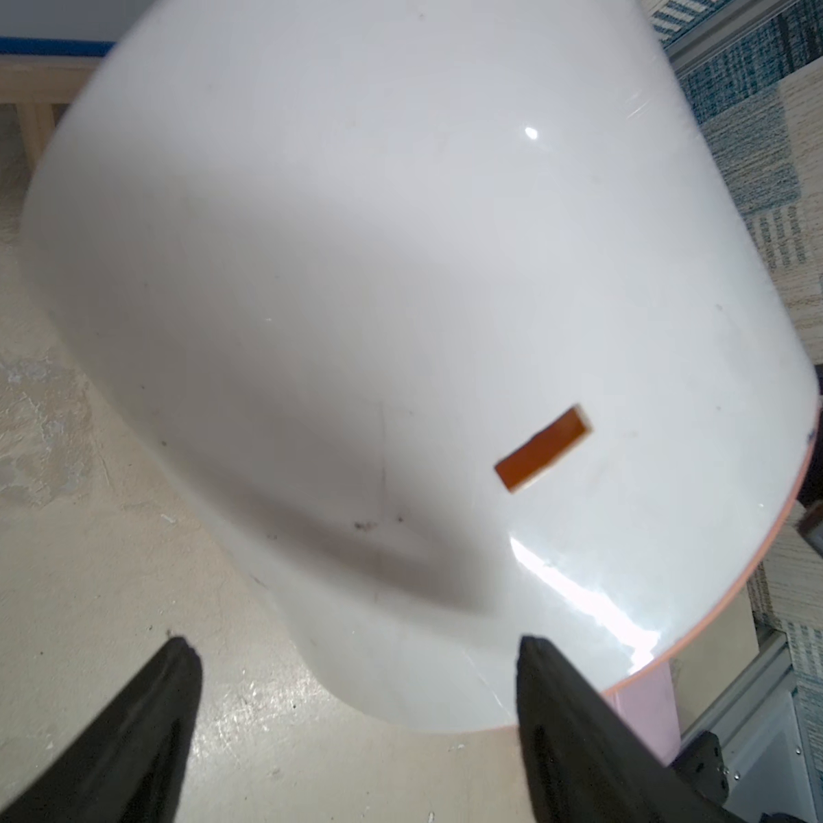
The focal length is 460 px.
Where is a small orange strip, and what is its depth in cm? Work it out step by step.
Position in the image: (546, 447)
Edge pixels: (502, 480), (584, 418)
Apparent size = √((584 − 502)² + (480 − 418)²) = 103 px
Real size ≈ 2.2 cm
Depth = focal length × real size / apparent size = 460 × 2.2 / 103 = 9.8 cm
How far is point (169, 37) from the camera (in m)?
0.086
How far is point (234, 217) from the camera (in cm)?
9.0
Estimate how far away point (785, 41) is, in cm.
51.3
